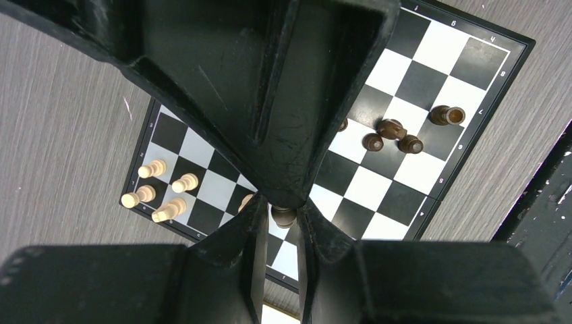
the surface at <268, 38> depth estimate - 2.9 inches.
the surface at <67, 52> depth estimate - 11.8 inches.
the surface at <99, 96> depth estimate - 11.9 inches.
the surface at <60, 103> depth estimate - 12.3 inches.
